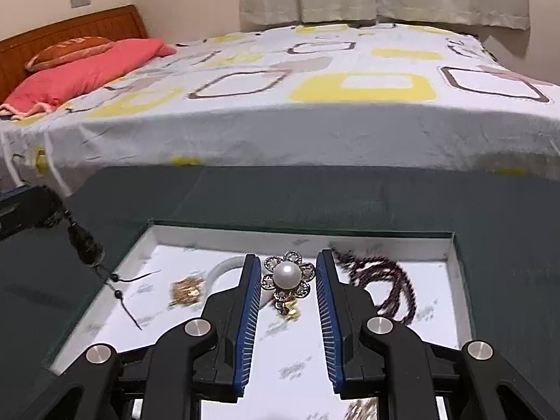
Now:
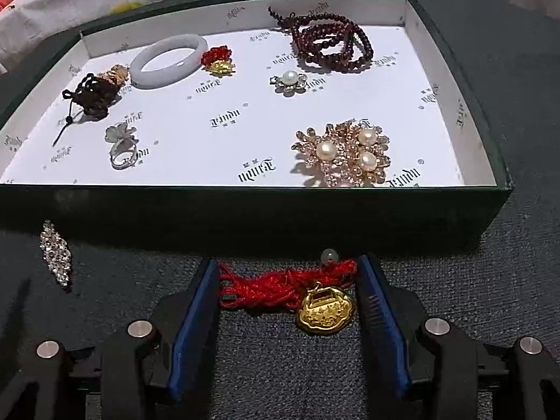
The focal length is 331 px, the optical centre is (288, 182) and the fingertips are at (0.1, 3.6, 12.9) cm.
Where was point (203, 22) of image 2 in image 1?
[271, 245]
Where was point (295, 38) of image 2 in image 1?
[351, 279]
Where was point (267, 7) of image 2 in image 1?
[328, 243]
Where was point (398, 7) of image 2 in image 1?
[443, 247]
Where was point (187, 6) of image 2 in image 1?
[257, 229]
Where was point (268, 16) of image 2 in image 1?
[329, 250]
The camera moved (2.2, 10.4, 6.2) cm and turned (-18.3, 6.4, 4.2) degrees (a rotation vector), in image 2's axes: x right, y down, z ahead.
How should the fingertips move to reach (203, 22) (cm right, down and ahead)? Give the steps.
Match in image 1: (271, 245)
Lens distortion: too large to triangulate
Depth ≈ 26.7 cm
Right of the camera ≈ -7.7 cm
Down from the camera ≈ -14.5 cm
Offset = (right, down, depth) − fingertips = (-7.7, -14.5, 26.7) − (0.1, 3.6, 12.9) = (-7.8, -18.1, 13.8) cm
Would the fingertips close on that exact spot? no
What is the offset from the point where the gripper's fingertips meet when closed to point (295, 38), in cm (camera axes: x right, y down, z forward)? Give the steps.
Match in image 1: (351, 279)
Lens distortion: too large to triangulate
Depth ≈ 22.8 cm
Right of the camera ≈ 0.5 cm
Down from the camera ≈ -10.6 cm
Offset = (right, down, depth) − fingertips = (0.5, -10.6, 22.8) − (0.1, 3.6, 12.9) = (0.4, -14.2, 9.9) cm
Would the fingertips close on that exact spot? no
